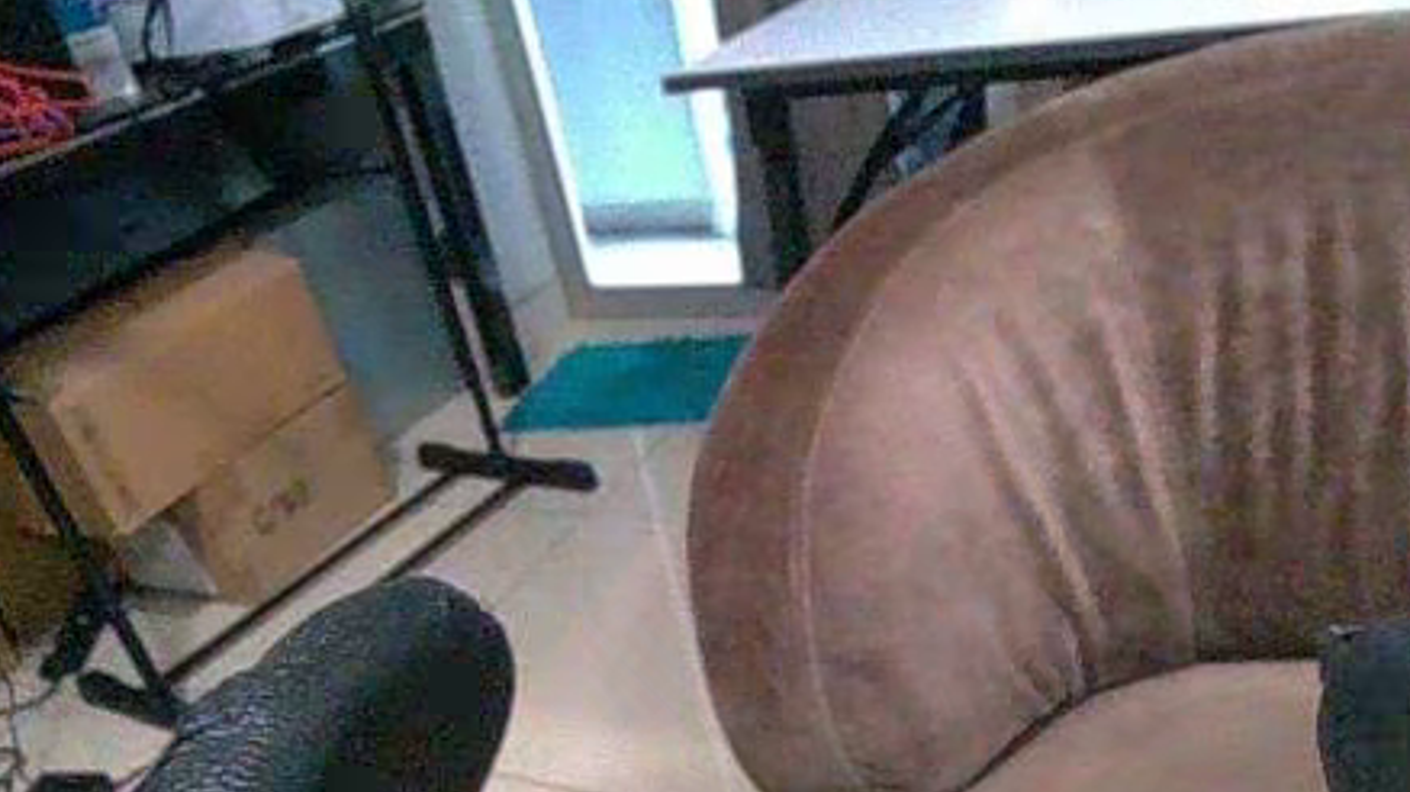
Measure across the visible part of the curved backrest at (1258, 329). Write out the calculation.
Actual span ~ 38.4 cm
Opposite edges: (1231, 46), (1290, 655)
Span in pixels = sqrt((1290 - 1231)**2 + (655 - 46)**2) = 612 px
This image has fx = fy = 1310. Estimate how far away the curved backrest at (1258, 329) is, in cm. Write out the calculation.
Distance from the camera = focal length * actual span / span in pixels = 1310 * 38.4 / 612 = 82.2 cm
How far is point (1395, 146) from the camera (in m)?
0.755
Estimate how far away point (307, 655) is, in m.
0.083
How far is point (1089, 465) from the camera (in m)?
0.784
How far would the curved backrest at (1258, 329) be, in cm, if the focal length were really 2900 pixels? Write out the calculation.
Distance from the camera = focal length * actual span / span in pixels = 2900 * 38.4 / 612 = 182.0 cm
